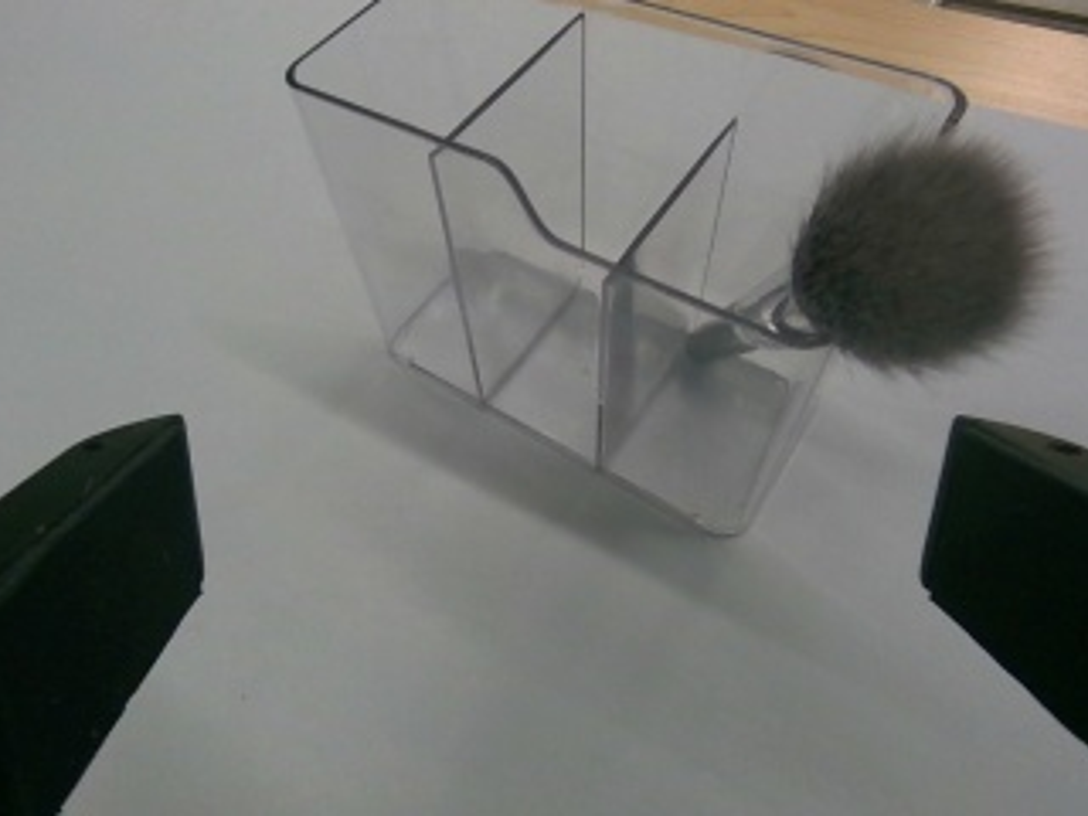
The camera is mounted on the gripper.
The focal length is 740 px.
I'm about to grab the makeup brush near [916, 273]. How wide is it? 2.6 cm
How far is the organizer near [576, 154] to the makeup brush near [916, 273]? 13.6 cm
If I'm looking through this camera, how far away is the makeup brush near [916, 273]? 8.3 cm
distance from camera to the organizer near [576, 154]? 20.4 cm
